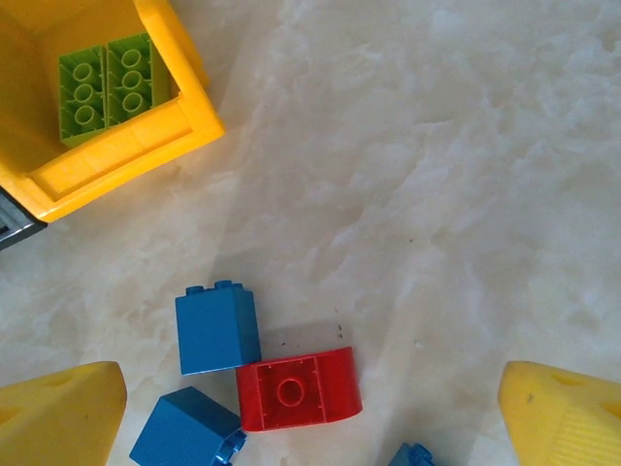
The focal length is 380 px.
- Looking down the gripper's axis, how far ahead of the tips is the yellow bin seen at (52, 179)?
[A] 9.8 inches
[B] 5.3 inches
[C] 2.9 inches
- B
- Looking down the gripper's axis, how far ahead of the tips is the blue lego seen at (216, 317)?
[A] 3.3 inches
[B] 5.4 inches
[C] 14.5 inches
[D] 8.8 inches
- A
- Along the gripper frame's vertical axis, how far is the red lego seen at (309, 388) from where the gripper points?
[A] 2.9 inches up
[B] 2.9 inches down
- B
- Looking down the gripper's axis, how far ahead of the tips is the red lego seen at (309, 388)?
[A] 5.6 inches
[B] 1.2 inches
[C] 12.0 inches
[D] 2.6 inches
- D
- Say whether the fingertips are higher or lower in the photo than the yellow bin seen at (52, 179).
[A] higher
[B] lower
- B
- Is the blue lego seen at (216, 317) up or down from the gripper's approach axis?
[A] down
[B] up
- A
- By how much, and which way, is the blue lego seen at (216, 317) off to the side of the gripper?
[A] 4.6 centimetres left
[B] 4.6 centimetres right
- A
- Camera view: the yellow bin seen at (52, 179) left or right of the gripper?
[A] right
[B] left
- B
